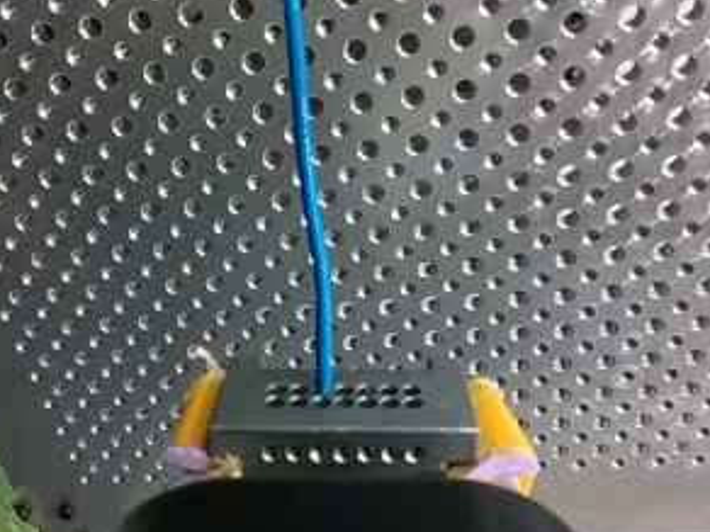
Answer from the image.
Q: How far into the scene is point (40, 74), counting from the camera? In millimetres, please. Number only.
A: 294
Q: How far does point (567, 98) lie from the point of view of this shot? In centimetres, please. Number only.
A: 28.7
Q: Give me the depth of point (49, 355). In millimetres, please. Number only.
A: 377
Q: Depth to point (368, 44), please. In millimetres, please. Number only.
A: 281
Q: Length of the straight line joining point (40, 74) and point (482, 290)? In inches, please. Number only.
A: 8.2
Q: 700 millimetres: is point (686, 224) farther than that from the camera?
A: no
